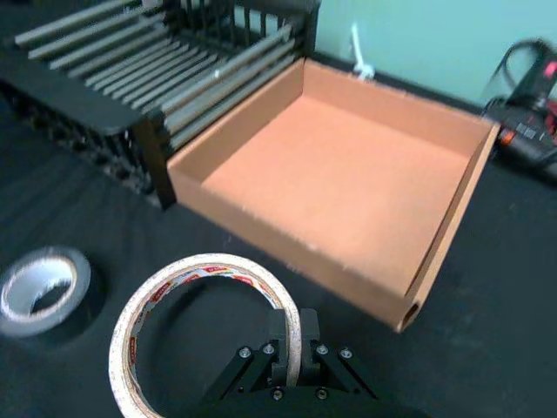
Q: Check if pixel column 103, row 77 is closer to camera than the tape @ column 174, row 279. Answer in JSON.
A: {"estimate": false}
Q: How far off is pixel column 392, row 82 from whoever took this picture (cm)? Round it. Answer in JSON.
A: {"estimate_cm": 41}
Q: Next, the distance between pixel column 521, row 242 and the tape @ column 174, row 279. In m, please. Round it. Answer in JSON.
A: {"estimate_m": 0.25}
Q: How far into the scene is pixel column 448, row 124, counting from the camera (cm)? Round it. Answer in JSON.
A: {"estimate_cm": 31}
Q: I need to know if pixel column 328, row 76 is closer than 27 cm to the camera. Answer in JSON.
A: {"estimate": false}
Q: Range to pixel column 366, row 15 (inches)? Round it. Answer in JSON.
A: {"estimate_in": 16}
